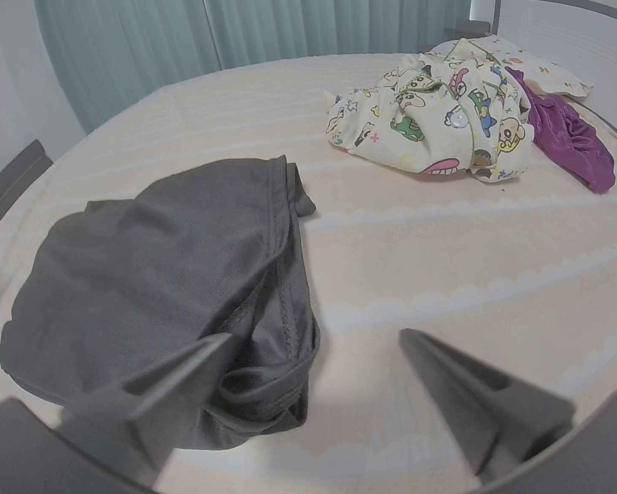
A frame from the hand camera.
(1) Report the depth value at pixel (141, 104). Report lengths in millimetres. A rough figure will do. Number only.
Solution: 711
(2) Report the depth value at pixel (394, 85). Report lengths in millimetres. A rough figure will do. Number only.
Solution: 274
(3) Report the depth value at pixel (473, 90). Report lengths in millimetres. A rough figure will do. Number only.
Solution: 147
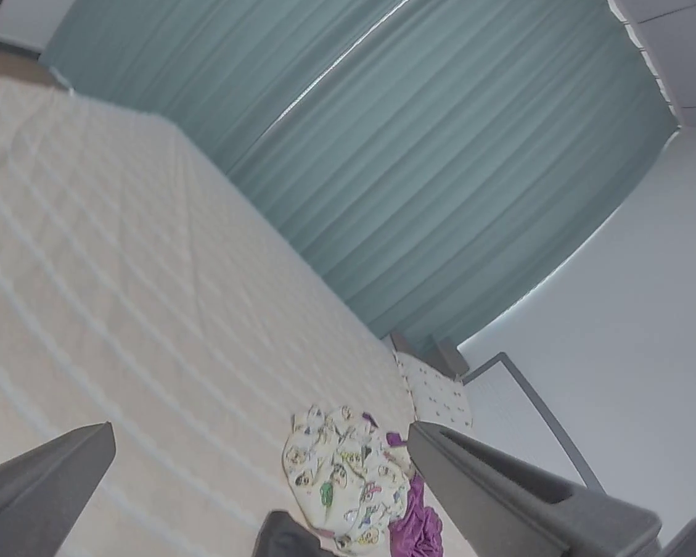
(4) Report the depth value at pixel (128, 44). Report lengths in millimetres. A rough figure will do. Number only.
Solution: 1284
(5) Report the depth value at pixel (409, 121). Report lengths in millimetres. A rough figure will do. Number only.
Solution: 1575
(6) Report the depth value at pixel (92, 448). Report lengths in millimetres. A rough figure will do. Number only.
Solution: 62
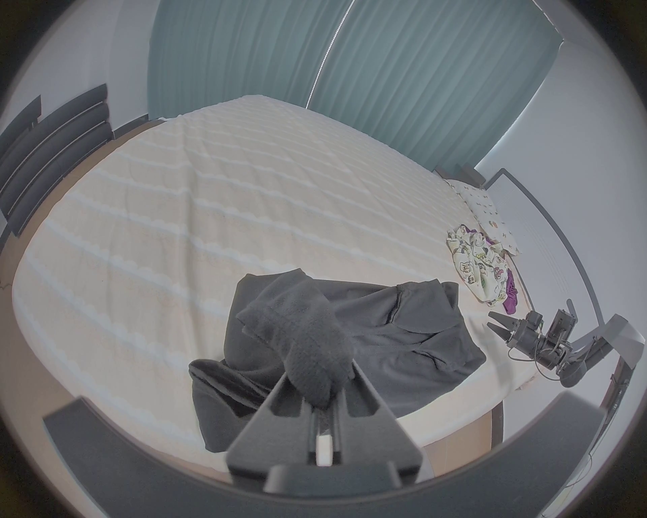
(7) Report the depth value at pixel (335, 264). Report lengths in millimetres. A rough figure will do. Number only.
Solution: 277
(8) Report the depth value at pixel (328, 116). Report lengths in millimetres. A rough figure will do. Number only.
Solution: 1168
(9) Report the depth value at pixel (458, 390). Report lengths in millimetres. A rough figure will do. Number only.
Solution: 218
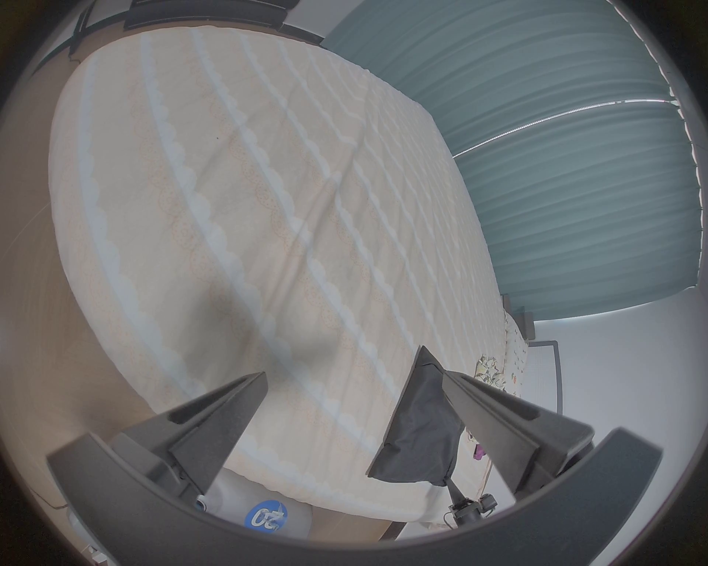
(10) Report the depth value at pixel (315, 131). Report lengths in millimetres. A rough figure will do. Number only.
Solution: 208
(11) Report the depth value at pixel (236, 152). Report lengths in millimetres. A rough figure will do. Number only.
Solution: 137
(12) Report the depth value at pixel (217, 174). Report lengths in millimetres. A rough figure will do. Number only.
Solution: 125
